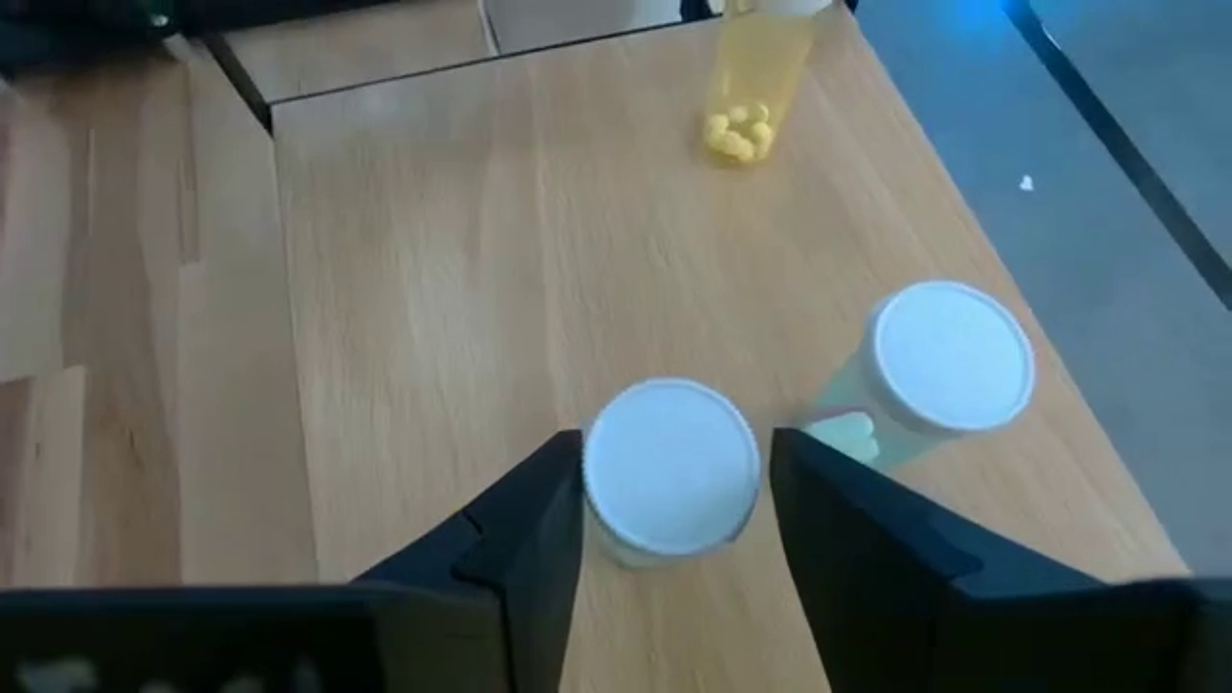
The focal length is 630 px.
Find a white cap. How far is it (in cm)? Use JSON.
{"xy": [668, 455], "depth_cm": 9.5}
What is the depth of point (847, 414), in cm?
12.0
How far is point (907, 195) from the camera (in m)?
0.189
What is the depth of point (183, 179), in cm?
35.6
